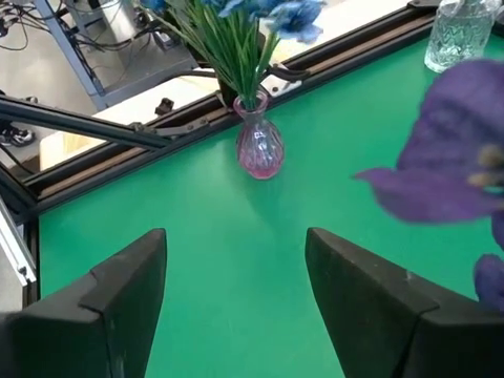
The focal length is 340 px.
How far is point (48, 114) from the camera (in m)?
0.410
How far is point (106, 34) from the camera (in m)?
2.446
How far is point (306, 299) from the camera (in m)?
0.334
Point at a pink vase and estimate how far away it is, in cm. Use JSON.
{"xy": [260, 147], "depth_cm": 39.5}
